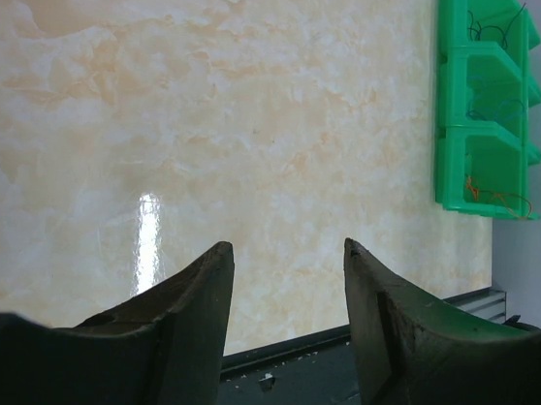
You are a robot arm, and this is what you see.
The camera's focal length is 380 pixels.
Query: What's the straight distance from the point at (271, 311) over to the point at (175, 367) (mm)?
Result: They're about 291mm apart.
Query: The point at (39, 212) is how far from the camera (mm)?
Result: 235mm, roughly.
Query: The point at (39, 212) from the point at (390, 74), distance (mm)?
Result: ~435mm
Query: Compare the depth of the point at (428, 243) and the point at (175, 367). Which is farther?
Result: The point at (428, 243) sits farther back.
